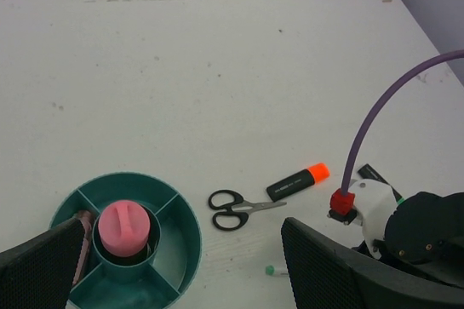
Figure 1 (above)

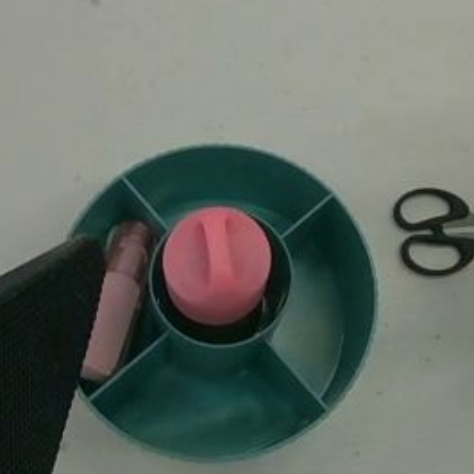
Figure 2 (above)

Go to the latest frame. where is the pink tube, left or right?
left

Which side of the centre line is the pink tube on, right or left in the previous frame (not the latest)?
left

